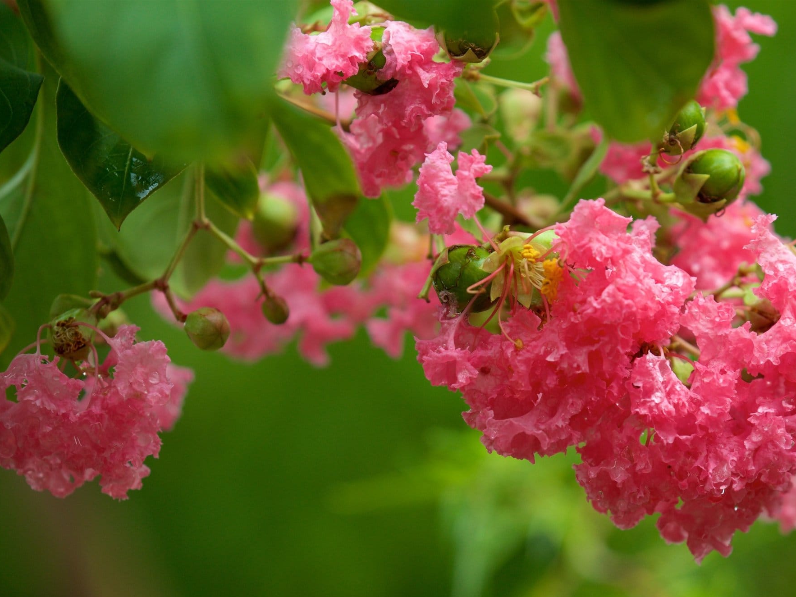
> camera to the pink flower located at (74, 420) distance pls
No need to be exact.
around 19 cm
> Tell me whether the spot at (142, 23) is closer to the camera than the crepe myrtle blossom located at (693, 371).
yep
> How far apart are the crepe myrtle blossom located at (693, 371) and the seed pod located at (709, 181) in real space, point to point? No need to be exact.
around 3 cm
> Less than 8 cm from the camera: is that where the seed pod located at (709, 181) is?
nope
